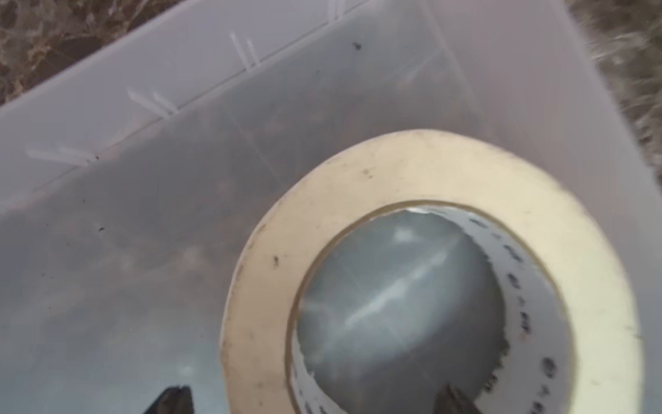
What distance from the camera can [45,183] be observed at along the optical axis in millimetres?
142

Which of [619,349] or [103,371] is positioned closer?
[619,349]

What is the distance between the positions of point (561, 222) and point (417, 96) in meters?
0.064

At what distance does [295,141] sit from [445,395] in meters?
0.091

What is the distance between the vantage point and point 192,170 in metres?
0.143

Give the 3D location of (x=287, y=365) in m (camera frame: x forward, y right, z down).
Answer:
(0.103, -0.012, 0.039)

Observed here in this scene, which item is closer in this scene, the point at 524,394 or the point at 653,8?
the point at 524,394

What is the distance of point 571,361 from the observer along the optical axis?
0.111 m

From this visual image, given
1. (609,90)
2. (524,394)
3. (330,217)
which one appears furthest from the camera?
(609,90)

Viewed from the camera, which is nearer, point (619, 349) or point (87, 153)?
point (619, 349)

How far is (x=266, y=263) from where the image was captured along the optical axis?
0.103 meters

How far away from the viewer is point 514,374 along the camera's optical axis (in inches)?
5.25

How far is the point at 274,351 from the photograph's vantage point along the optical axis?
103 mm

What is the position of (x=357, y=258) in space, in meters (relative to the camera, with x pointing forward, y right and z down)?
(0.144, 0.009, 0.017)

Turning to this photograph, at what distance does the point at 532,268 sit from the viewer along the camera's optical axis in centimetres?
11.5

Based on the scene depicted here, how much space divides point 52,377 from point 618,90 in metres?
0.236

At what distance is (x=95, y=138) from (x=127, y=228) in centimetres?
3.4

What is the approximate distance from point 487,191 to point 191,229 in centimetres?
10.2

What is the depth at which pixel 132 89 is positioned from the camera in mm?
134

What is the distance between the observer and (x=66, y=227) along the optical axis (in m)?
0.142

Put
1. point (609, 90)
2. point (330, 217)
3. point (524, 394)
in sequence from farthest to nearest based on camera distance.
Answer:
point (609, 90), point (524, 394), point (330, 217)

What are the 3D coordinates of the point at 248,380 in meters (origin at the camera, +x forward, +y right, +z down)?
(0.102, -0.022, 0.042)
